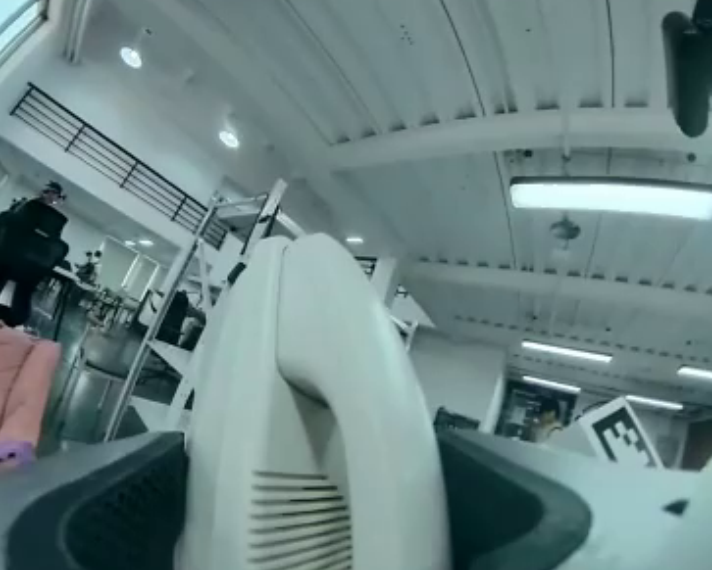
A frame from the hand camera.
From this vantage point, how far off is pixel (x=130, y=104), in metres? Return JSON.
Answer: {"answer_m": 4.64}
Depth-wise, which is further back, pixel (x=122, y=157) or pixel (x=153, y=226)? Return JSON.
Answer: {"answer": "pixel (x=153, y=226)"}
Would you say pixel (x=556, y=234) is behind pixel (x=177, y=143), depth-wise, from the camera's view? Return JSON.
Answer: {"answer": false}
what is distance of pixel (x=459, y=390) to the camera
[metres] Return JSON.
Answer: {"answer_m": 5.25}
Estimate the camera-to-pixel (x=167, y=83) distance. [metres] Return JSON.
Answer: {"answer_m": 4.99}
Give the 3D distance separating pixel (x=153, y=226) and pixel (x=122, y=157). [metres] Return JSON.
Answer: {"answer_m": 1.72}
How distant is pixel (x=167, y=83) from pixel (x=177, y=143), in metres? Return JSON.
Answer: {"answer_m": 1.44}
